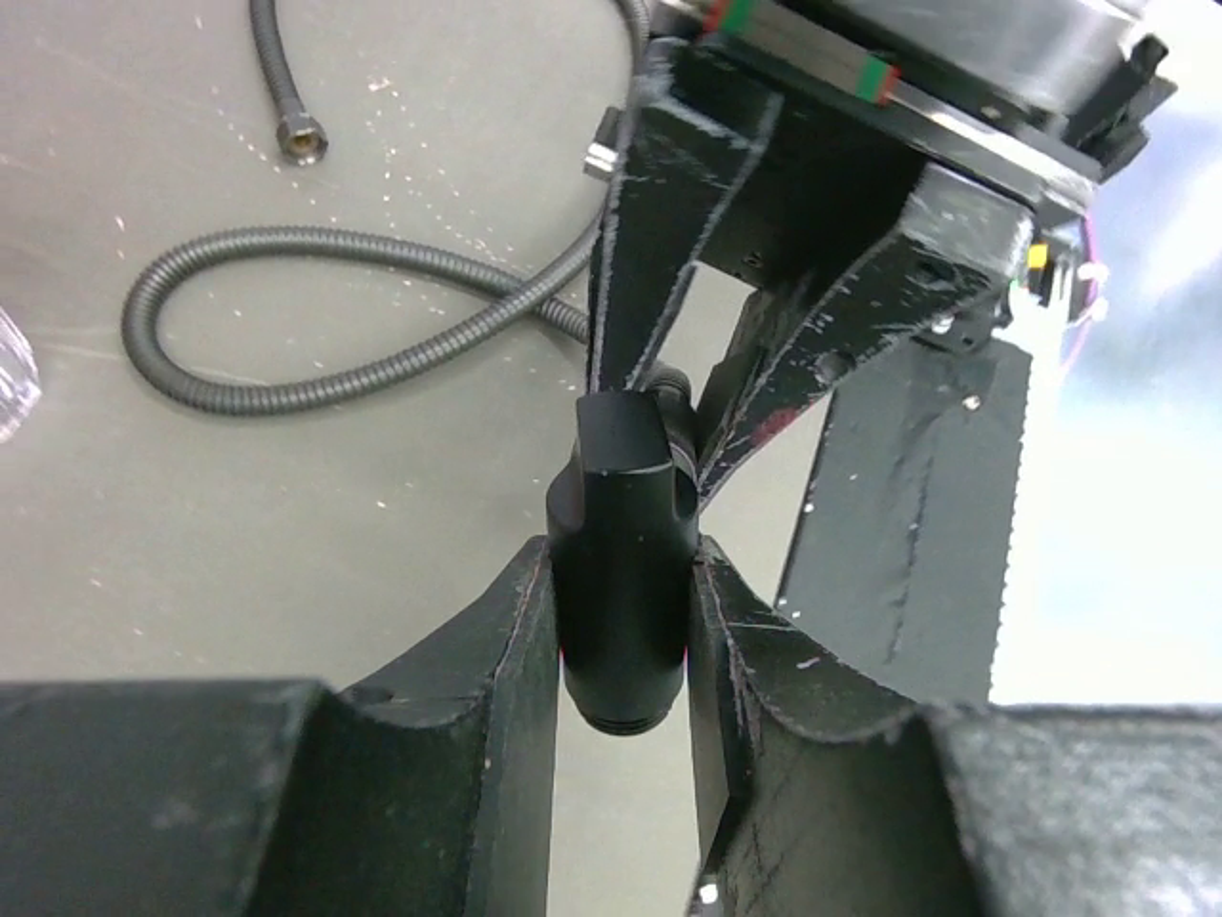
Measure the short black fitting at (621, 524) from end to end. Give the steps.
Real size ≈ 6.2 cm
Edge pixels: (621, 390), (621, 734)
Apparent size = 734 - 390 = 344 px
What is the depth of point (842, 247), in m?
0.14
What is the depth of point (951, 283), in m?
0.12
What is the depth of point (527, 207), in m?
0.42
